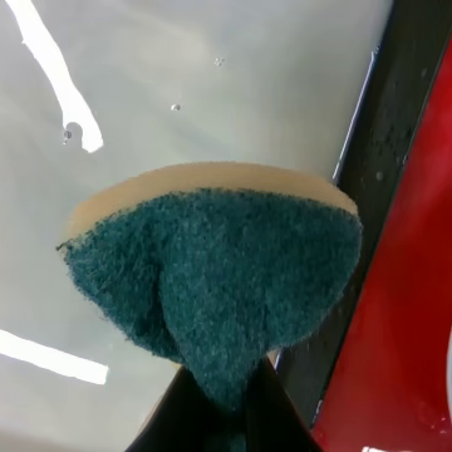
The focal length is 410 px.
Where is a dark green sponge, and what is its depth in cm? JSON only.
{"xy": [212, 269], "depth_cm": 7.4}
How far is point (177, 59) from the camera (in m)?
0.155
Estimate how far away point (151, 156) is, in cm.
16.2
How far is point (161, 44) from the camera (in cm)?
15.4
